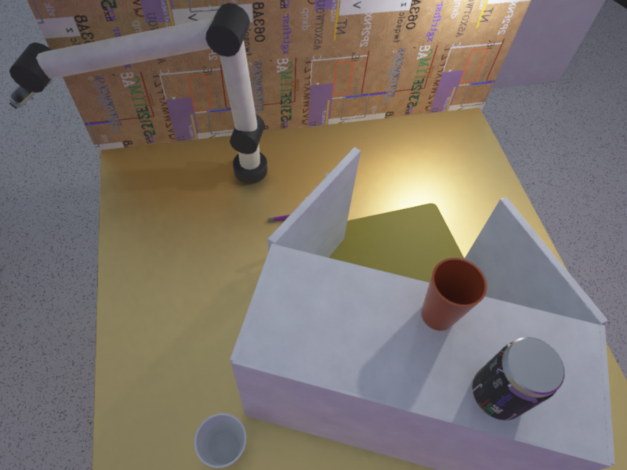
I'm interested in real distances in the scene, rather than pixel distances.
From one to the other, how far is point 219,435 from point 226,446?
2.3 cm

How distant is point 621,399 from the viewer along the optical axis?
0.967 meters

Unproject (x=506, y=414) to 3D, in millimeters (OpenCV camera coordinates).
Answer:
(238, 221, 613)

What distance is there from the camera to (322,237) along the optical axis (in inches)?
38.39

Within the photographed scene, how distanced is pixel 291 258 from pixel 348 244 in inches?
15.35

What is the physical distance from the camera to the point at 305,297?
72.1cm

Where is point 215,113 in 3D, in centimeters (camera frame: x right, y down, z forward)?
(-23.9, -29.6, 121.9)

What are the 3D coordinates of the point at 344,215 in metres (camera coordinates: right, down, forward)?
(0.064, -0.039, 1.025)

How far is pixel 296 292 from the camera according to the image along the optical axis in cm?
72.4

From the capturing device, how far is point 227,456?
87.3 cm

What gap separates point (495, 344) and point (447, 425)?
13.3cm

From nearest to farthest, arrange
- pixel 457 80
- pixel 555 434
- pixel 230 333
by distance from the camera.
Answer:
pixel 555 434 < pixel 230 333 < pixel 457 80

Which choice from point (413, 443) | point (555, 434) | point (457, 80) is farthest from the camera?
point (457, 80)

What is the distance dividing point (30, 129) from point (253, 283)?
1.666m

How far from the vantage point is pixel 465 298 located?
68.1 centimetres

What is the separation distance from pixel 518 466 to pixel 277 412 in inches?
14.77

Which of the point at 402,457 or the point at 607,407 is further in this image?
the point at 402,457

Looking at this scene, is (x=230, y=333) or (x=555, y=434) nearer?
(x=555, y=434)

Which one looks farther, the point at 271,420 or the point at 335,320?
the point at 271,420

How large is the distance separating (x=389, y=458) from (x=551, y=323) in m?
0.382

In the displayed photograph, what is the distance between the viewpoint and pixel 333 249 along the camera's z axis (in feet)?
3.606

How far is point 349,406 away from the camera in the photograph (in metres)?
0.690

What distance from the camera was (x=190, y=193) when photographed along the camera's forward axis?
46.52 inches
